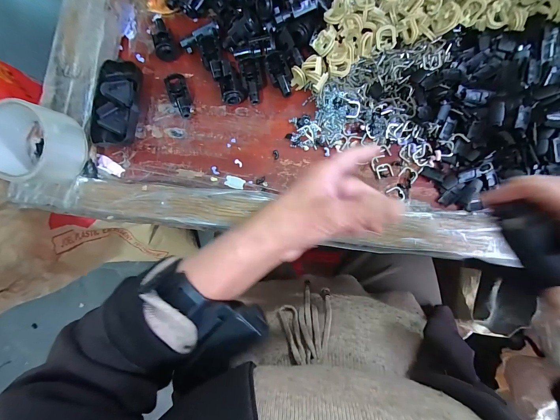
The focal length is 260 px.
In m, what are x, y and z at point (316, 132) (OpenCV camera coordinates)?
(0.044, -0.094, 0.315)

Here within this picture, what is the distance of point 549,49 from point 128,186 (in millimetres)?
493

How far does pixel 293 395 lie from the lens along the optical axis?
0.465ft

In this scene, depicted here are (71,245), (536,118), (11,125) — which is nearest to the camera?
(536,118)

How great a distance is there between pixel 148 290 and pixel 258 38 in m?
0.313

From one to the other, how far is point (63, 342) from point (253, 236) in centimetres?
16.3

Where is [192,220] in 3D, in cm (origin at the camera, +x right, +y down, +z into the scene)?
(-10.3, 1.2, 30.5)

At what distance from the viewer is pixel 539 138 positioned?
0.882ft

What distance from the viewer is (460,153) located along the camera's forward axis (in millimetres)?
291

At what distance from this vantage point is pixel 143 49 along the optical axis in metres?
0.359

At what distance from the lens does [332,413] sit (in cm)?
13.2

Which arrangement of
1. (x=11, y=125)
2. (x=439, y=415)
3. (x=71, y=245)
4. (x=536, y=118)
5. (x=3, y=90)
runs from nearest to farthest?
(x=439, y=415), (x=536, y=118), (x=11, y=125), (x=3, y=90), (x=71, y=245)

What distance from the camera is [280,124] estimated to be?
323mm

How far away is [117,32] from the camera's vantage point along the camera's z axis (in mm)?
352

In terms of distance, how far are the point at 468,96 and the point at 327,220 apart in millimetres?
240

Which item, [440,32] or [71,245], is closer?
[440,32]

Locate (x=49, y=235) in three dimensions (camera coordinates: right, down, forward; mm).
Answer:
(-568, 63, 638)

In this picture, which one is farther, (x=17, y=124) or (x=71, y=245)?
(x=71, y=245)

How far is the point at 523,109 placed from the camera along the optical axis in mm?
272

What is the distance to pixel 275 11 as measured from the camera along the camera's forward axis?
0.994ft

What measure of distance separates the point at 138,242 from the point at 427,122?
88.4cm

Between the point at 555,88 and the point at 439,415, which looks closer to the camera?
the point at 439,415

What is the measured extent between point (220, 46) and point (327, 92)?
0.153 metres
